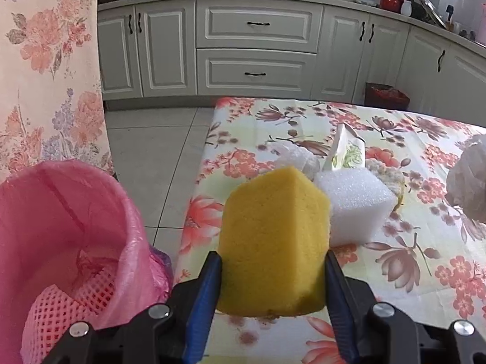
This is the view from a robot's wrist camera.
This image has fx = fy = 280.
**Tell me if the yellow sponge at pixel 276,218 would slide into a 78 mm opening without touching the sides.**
Yes

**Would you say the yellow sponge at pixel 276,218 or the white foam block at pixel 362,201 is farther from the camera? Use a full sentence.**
Comparing the white foam block at pixel 362,201 and the yellow sponge at pixel 276,218, the more distant object is the white foam block.

